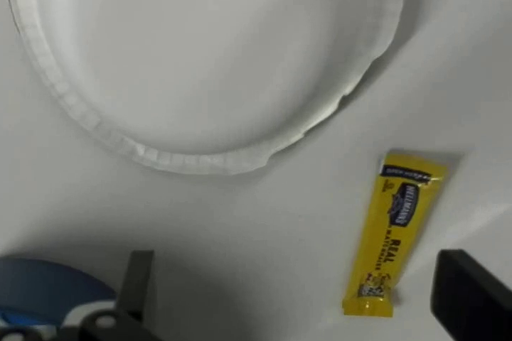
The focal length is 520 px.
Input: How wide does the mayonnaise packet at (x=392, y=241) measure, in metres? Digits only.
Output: 0.029
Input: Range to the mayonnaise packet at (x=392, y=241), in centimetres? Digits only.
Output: 27.5
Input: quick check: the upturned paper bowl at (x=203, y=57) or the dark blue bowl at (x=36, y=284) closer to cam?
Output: upturned paper bowl
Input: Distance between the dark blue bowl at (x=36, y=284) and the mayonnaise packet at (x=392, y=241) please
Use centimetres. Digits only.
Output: 18.8
